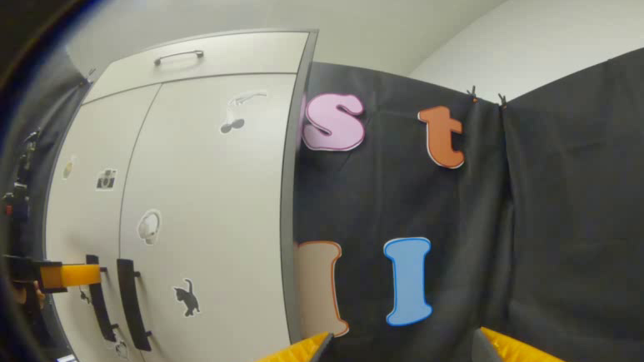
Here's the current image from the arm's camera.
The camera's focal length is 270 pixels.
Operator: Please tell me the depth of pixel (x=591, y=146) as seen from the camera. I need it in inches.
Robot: 19.9
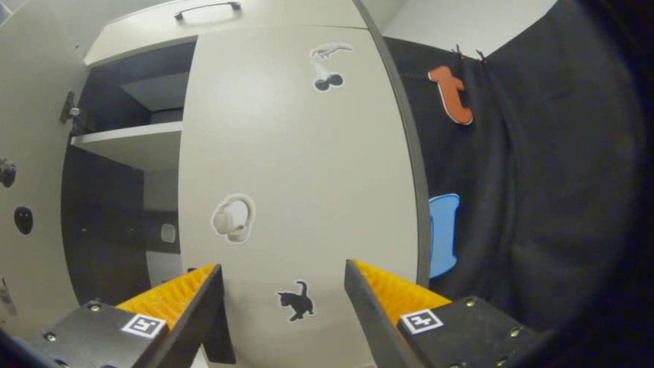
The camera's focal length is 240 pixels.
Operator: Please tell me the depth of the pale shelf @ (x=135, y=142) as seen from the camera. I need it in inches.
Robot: 10.9
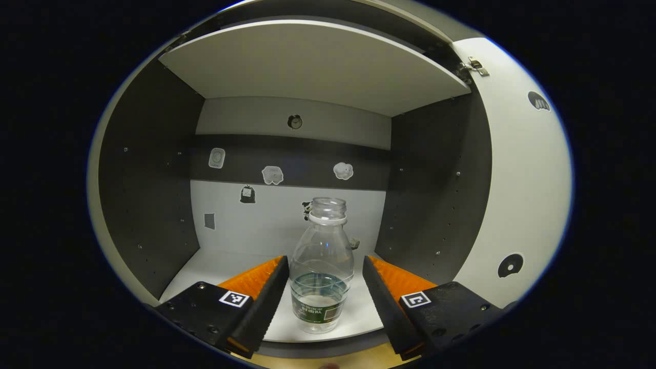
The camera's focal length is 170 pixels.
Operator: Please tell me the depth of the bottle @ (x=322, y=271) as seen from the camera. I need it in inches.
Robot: 4.8
